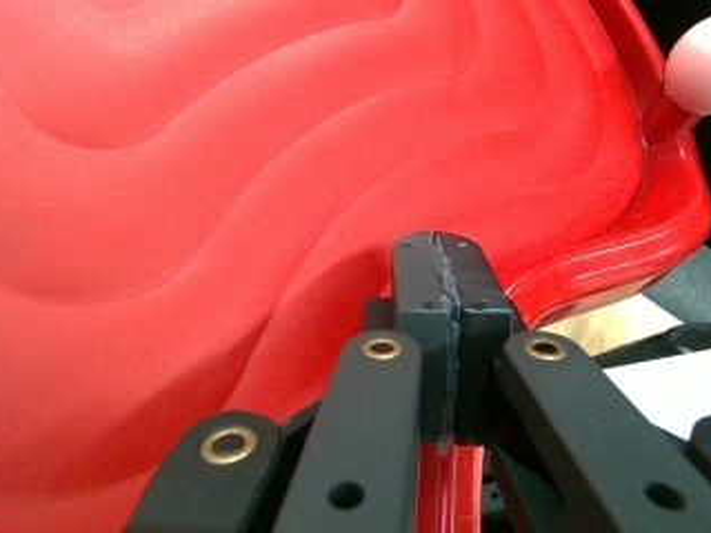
Input: If you stretched a string from the point at 85,123 straight to the point at 403,436, how long would it be in cm? Format: JSON
Output: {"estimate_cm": 7.7}
Input: If you stretched a string from the point at 309,394 straight to the point at 49,256, how long would it be in cm? Format: JSON
Output: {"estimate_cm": 4.9}
Input: If you stretched a string from the point at 252,145 straight to the point at 114,116, how long would it be in cm? Format: JSON
Output: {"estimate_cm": 2.5}
Input: What's the range from the camera to the point at 114,116 in cm? Format: JSON
Output: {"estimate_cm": 9.0}
